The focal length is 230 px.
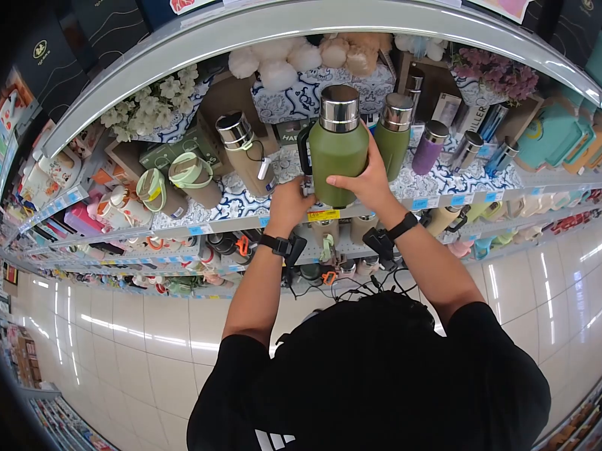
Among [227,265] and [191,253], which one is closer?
[191,253]

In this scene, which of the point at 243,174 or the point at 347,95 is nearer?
the point at 347,95

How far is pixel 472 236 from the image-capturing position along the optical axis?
35.97 inches

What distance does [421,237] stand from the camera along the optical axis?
38.3 centimetres

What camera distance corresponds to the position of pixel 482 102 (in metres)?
0.350

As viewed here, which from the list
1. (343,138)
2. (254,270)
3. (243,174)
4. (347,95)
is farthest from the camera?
(243,174)

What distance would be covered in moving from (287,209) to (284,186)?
55mm

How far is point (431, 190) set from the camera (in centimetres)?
52.0

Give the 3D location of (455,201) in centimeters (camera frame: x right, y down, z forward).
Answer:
(41.7, -6.5, 52.7)

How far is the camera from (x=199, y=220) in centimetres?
59.8

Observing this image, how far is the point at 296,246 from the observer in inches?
19.70

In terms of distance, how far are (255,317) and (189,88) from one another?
1.465ft

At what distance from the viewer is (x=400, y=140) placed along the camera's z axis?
16.30 inches

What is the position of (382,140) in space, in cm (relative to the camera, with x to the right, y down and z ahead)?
(16.1, -17.2, 42.3)

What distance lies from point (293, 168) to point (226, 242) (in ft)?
1.350

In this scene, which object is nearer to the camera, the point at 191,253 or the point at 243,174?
the point at 243,174

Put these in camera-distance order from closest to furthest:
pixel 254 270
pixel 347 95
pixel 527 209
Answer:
1. pixel 347 95
2. pixel 254 270
3. pixel 527 209

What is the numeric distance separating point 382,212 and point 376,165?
0.289ft

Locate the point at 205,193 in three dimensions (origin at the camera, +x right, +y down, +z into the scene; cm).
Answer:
(-24.8, -8.2, 55.9)

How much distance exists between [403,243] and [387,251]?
0.117 ft

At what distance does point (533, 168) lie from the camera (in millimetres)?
442

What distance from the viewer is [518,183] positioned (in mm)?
467

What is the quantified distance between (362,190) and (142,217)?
64.9 cm
